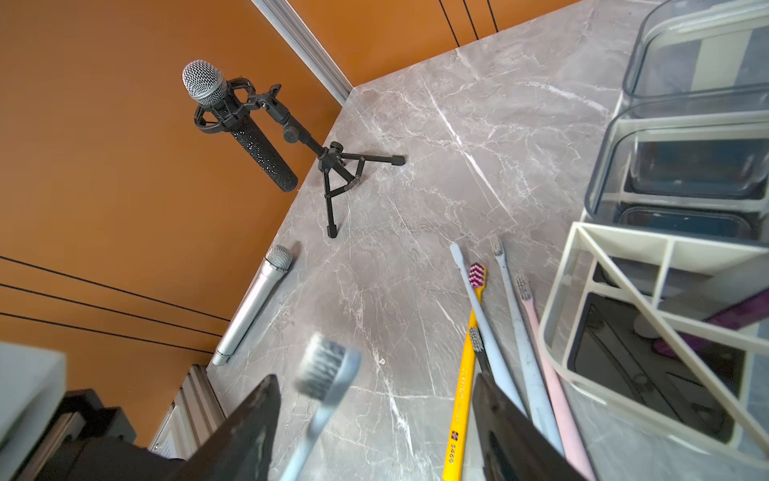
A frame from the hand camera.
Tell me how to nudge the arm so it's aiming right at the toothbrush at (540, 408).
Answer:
Right by 4.9 inches, then down by 4.4 inches
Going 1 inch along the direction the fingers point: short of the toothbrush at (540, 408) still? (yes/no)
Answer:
Yes
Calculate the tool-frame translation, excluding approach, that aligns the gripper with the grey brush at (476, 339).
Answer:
Right by 3.6 inches, then down by 4.0 inches
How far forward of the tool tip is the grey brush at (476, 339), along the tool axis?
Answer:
About 4.7 inches
